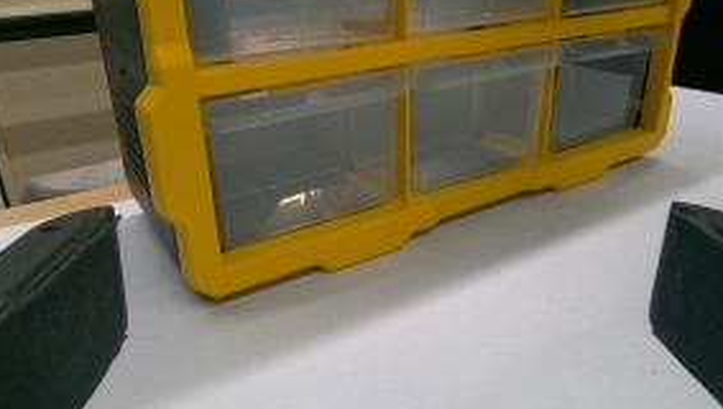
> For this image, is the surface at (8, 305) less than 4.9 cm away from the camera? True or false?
false
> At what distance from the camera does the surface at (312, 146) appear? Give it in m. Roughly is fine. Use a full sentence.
The estimated depth of the surface at (312, 146) from the camera is 0.30 m.
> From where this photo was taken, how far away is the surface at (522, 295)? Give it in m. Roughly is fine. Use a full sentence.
In this image, the depth of the surface at (522, 295) is roughly 0.29 m.
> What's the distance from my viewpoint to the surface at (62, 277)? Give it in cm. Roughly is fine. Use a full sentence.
Along the camera's viewing axis, the surface at (62, 277) is 7 cm out.
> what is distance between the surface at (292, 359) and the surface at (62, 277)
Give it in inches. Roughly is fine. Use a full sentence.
Between the surface at (292, 359) and the surface at (62, 277), the distance is 7 in.
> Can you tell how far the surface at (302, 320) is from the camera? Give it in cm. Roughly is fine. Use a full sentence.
The range from the camera to the surface at (302, 320) is 28 cm.
